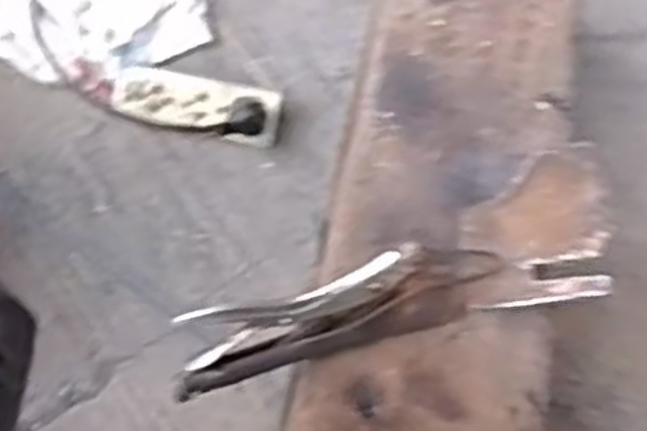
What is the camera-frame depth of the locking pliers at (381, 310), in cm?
56.0
